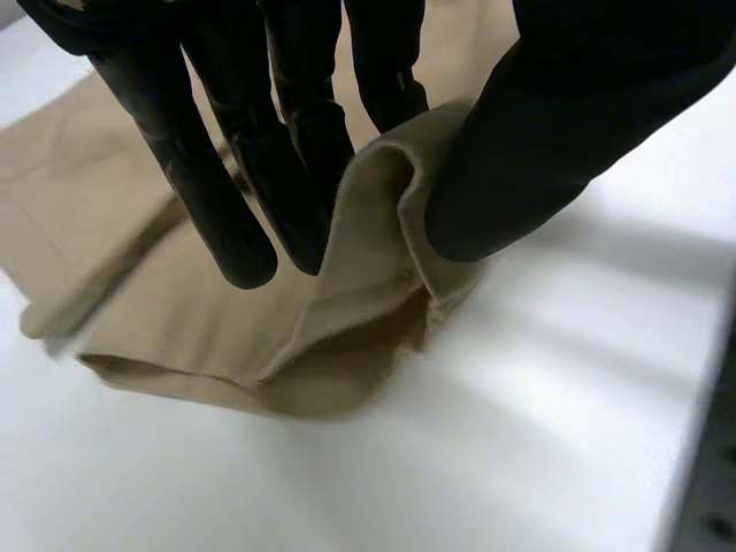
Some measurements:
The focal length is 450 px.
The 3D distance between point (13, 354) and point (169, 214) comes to 131 millimetres.
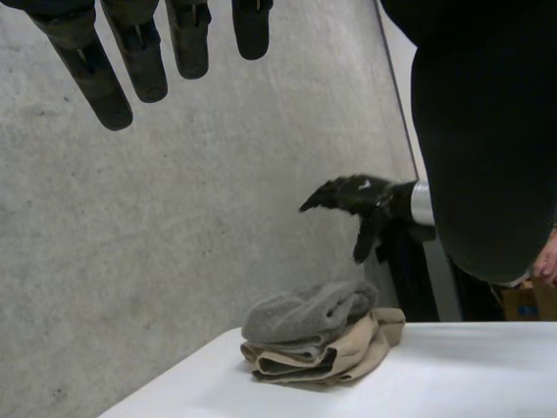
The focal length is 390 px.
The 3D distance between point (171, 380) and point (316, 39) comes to 1543 millimetres.
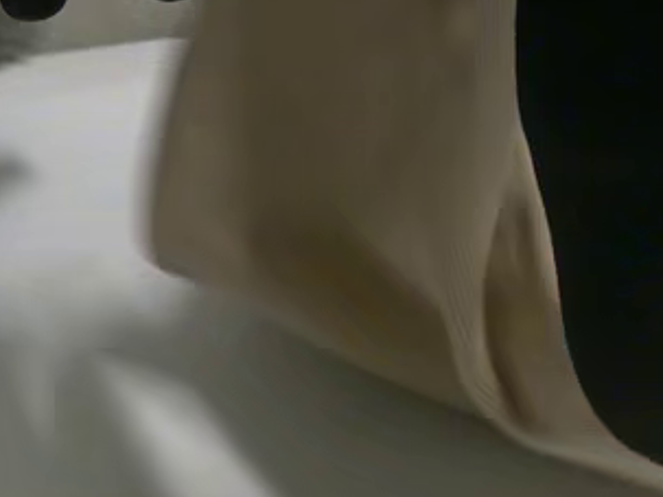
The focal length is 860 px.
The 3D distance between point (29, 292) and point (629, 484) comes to 163 millimetres.
